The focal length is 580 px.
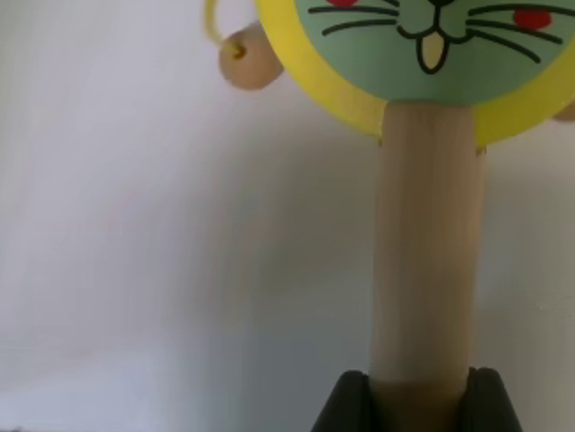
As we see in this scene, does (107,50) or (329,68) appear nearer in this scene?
(329,68)

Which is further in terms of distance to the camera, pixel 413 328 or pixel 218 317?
pixel 218 317

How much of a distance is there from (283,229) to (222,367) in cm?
3.1

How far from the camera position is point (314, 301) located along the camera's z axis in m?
0.119

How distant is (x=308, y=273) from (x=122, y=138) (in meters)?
0.048

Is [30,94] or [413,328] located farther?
[30,94]

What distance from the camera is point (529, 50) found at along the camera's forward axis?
67 mm

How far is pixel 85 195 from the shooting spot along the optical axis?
0.127m

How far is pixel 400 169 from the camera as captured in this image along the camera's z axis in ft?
0.245

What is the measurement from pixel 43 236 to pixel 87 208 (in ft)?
0.035

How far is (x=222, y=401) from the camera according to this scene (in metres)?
0.121

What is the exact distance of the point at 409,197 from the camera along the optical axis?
0.075 meters

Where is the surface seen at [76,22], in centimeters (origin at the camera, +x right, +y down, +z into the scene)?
(-4.4, -4.1, 12.9)

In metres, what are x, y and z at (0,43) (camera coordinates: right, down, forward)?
(-0.060, -0.037, 0.131)

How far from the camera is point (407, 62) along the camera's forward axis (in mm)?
70

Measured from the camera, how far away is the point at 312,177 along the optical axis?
0.121m

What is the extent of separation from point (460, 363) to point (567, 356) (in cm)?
4.5

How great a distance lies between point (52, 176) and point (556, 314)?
0.355 feet

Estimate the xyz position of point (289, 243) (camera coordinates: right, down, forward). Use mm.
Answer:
(1, 6, 121)

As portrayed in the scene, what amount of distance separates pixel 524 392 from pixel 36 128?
115 mm

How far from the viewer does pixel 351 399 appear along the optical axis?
0.084m
